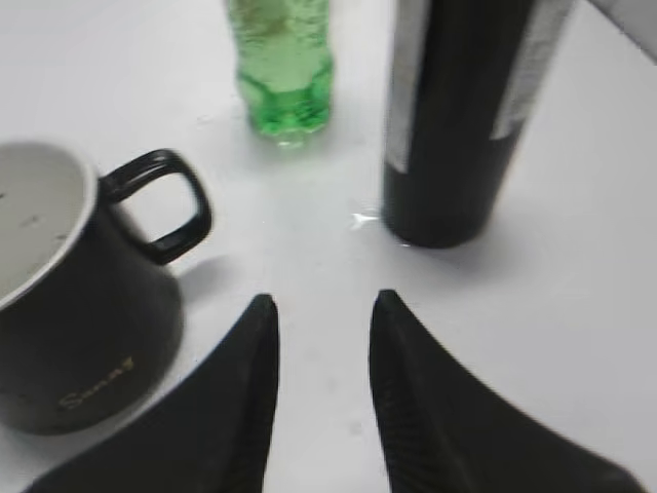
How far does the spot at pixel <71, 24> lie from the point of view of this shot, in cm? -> 42.2 cm.
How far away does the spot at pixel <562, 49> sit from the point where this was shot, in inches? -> 12.8 in.
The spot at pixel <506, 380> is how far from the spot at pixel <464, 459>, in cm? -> 15.4 cm.
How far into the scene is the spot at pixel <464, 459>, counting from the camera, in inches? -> 2.4 in.
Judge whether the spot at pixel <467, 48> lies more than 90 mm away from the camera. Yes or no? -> Yes.
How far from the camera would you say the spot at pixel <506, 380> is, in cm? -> 20.2 cm.
